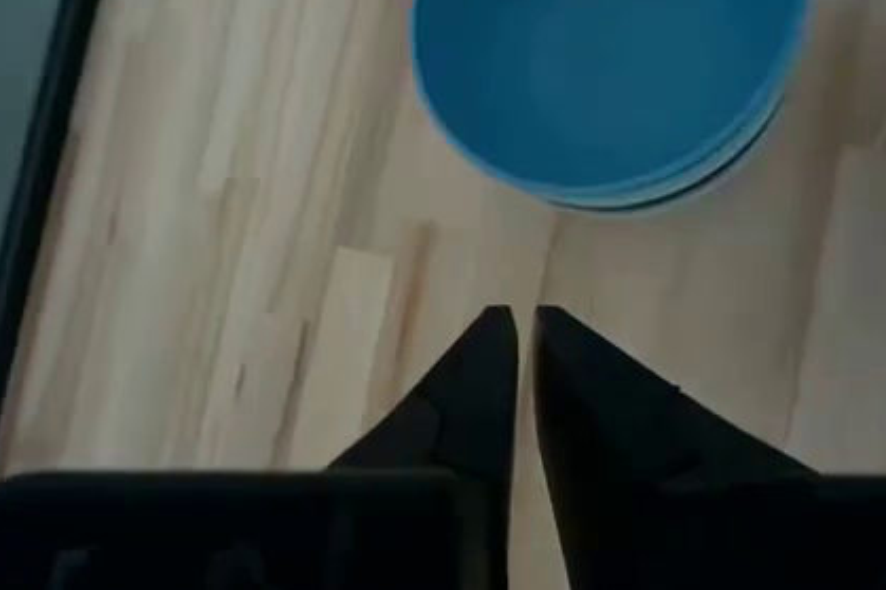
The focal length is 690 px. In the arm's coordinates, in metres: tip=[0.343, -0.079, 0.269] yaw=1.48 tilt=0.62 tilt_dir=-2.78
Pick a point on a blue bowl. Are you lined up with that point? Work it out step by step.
Blue bowl: pixel (612, 9)
Spot straight below the gripper: (641, 358)
Error right in the image: about 0.002 m
Error up in the image: about 0.143 m
Image right, in the arm's axes = (cos(yaw), sin(yaw)) = (cos(1.48), sin(1.48)) = (0.091, 0.996)
Image up, in the arm's axes = (-sin(yaw), cos(yaw)) = (-0.996, 0.091)
Move = error right * image right + error up * image up = 0.002 * (0.091, 0.996) + 0.143 * (-0.996, 0.091) = (-0.142, 0.015) m
New position = tip + move = (0.343, -0.079) + (-0.142, 0.015) = (0.201, -0.064) m
Length of the move = sqrt((-0.142)^2 + 0.015^2) = 0.143 m
Lined up (within 0.02 m)? 0.143 >= 0.02, so no
